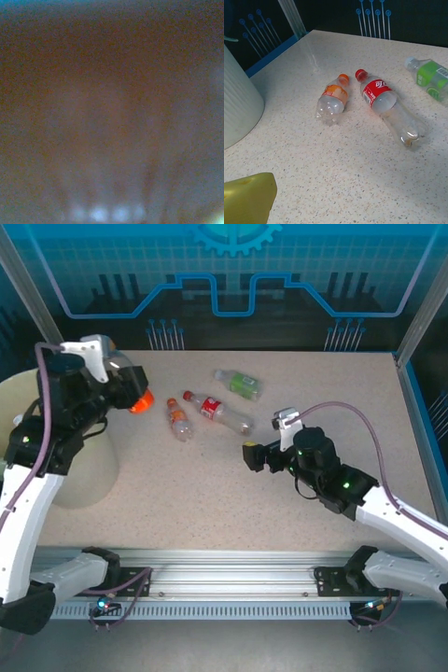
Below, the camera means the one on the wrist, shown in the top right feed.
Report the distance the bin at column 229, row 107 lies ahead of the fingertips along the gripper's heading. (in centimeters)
In the pointing direction, the distance still to close between the jaws and the bin at column 229, row 107 is 29 cm.
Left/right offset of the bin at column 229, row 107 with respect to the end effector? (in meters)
To be in line with the bin at column 229, row 107, the fingertips should slide 0.29 m to the left.
